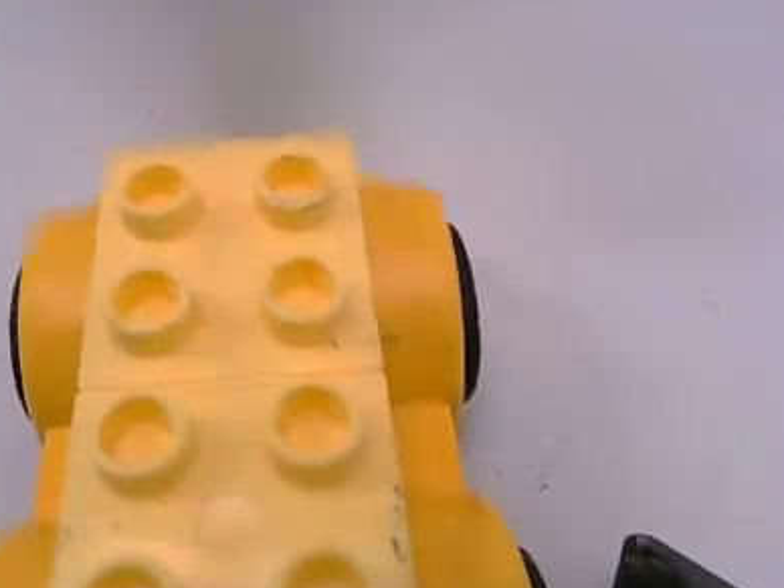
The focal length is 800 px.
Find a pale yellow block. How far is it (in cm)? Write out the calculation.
Position in the image: (229, 265)
Endpoints: (93, 271), (365, 250)
Apparent size = √((365 - 93)² + (271 - 250)²) = 273 px
True size ≈ 3.1 cm
Distance = focal length · true size / apparent size = 800 · 3.1 / 273 = 9.1 cm
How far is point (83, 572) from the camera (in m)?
0.07
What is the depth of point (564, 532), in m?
0.11
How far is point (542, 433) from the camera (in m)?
0.12
